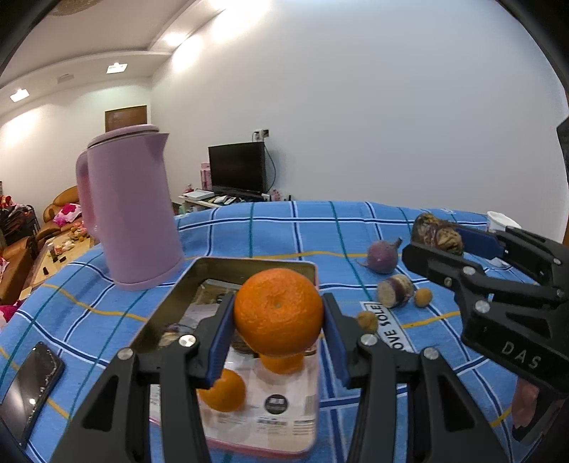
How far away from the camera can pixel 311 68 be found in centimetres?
122.5

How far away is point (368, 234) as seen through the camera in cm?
37.0

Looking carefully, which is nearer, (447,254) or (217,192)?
(447,254)

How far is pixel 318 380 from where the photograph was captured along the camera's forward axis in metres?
0.148

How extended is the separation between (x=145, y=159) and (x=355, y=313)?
12.65 inches

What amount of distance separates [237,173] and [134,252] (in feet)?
5.873

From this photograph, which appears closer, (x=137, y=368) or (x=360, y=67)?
(x=137, y=368)

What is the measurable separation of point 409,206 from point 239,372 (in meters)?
1.397

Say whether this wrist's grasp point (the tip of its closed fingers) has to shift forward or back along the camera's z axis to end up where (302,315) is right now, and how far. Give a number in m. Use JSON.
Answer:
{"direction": "back", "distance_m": 0.036}

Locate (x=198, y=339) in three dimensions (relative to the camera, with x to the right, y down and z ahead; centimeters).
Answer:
(-3.1, 3.8, 7.5)

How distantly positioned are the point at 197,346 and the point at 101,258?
1.233ft

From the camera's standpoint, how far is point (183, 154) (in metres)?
2.684

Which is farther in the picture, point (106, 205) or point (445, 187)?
point (445, 187)

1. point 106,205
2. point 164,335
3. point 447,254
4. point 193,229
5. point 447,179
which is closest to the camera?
point 447,254

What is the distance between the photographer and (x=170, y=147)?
9.455 feet

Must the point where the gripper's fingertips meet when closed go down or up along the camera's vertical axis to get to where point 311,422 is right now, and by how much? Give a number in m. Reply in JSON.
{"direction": "down", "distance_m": 0.098}

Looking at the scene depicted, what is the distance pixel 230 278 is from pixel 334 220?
219mm

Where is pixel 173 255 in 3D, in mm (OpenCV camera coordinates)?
(-163, 19, 309)

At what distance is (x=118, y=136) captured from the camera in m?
0.192

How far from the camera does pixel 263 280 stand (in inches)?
4.16

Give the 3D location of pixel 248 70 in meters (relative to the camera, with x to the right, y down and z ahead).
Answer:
(-0.286, -1.626, 1.558)

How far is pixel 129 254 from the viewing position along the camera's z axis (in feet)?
0.824

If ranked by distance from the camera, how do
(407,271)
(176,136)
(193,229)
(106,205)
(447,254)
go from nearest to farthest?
(447,254) → (106,205) → (407,271) → (193,229) → (176,136)

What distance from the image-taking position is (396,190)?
1220 mm

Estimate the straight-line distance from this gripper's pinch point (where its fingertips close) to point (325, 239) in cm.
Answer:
24.8

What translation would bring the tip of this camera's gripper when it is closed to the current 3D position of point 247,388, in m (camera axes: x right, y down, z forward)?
(-0.026, 0.085, 0.021)

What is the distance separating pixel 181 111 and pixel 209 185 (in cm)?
134.3
